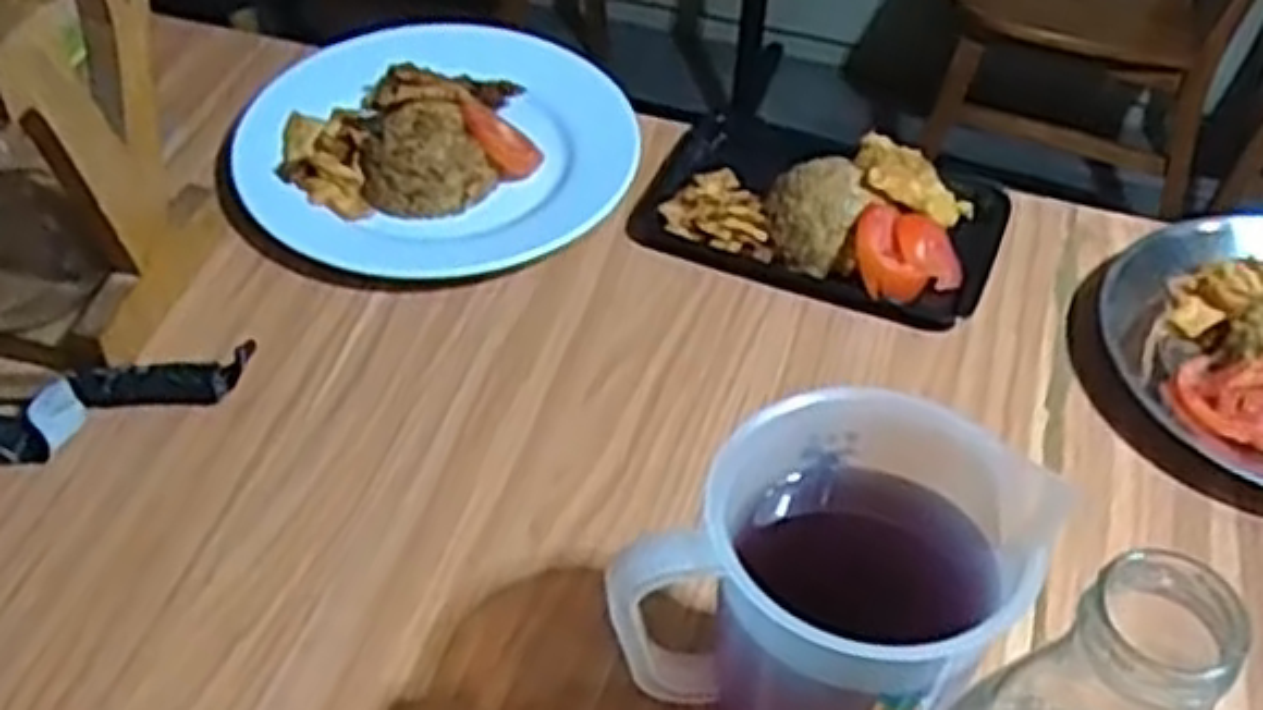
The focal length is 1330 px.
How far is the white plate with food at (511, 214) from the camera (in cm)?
85.0
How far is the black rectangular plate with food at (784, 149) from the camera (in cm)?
81.8
